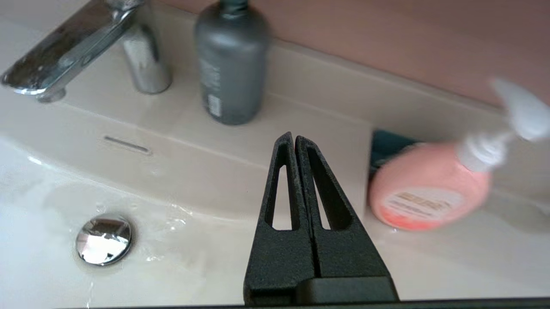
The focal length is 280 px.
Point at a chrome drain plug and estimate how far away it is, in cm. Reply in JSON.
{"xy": [103, 239], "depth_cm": 36.3}
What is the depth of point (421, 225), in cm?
34.4
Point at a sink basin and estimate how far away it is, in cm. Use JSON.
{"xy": [181, 180], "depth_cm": 36.8}
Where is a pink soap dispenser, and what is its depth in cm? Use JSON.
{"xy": [430, 185], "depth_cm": 27.4}
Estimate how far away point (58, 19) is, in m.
0.381
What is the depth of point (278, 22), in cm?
31.0
